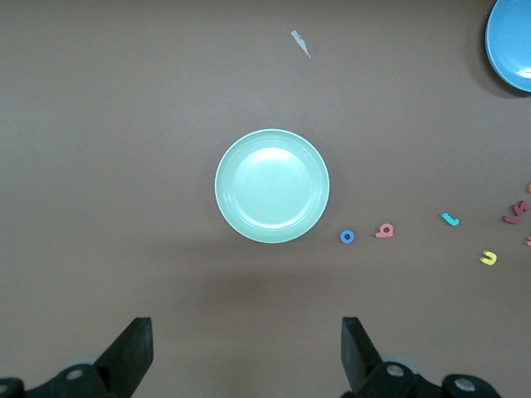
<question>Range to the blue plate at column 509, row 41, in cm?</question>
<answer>55.3 centimeters</answer>
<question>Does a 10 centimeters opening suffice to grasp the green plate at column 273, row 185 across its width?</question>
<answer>No</answer>
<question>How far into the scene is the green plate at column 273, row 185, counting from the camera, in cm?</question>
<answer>57.4 centimeters</answer>
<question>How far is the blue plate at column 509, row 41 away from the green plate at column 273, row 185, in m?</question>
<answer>0.479 meters</answer>
